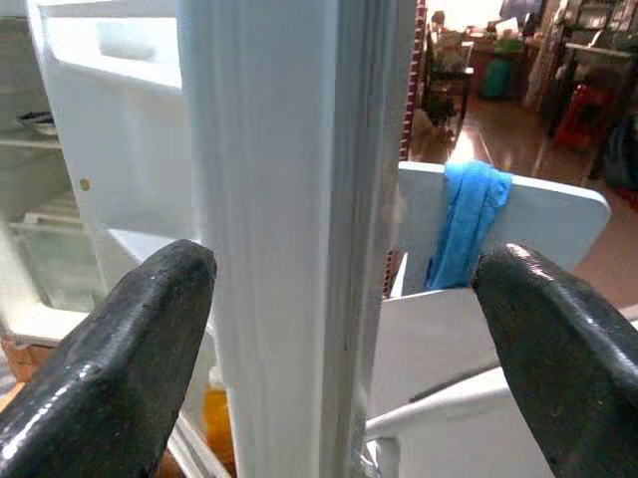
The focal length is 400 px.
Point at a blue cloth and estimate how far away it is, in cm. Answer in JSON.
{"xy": [479, 188], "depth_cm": 67.6}
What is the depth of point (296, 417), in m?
0.364
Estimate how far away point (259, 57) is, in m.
0.209
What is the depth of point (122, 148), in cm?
50.8
